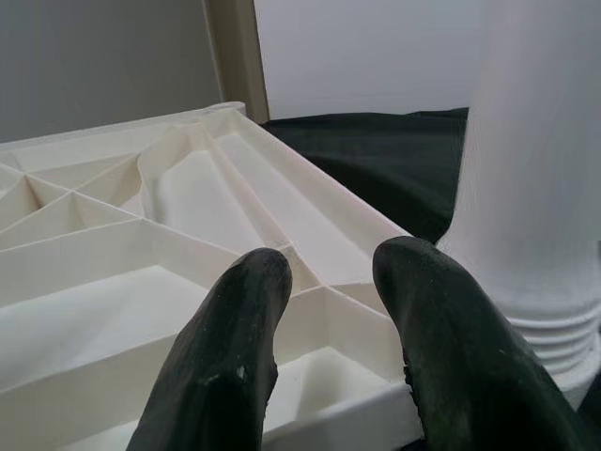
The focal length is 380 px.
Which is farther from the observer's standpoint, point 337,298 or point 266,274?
point 337,298

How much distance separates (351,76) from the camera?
489 millimetres

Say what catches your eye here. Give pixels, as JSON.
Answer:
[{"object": "leg", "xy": [540, 169]}]

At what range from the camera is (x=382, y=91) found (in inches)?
19.04

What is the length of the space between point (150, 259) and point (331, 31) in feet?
1.31

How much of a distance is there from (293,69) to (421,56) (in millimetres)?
163

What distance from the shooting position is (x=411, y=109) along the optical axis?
47.9 cm

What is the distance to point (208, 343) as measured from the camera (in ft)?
0.20

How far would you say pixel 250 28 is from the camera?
1.682ft

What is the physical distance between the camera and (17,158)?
1.024 ft

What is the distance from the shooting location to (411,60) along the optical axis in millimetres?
460

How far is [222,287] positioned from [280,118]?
1.574 ft

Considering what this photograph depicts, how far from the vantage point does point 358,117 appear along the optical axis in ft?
1.56

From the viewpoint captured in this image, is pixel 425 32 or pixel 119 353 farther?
pixel 425 32

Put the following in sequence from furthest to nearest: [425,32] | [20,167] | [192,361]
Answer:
[425,32] > [20,167] > [192,361]

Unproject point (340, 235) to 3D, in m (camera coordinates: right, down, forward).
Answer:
(0.021, 0.008, 0.200)

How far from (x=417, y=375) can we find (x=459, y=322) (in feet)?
0.06

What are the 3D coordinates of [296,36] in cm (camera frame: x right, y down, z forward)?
(-0.6, -23.8, 49.3)
